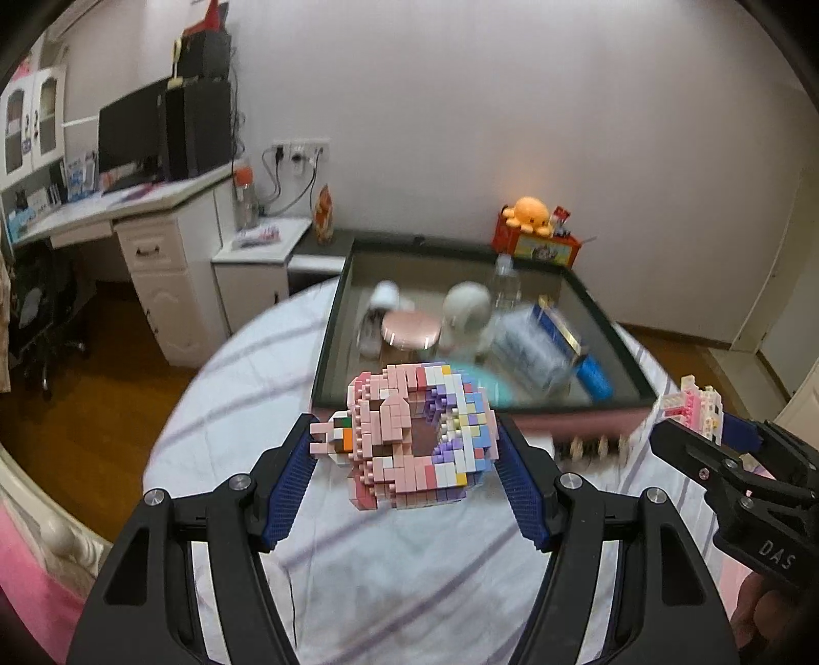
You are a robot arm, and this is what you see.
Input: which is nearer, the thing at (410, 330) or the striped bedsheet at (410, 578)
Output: the striped bedsheet
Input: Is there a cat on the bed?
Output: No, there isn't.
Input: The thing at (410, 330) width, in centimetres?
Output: approx. 4.5 centimetres
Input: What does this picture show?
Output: A black gripper holds a colorful toy-brick piece over a striped sheet, with an open box of assorted items behind it and a desk with a monitor in the room.
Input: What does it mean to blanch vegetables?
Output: Boil briefly, then chill in ice water.
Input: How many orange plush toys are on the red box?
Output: Just one.
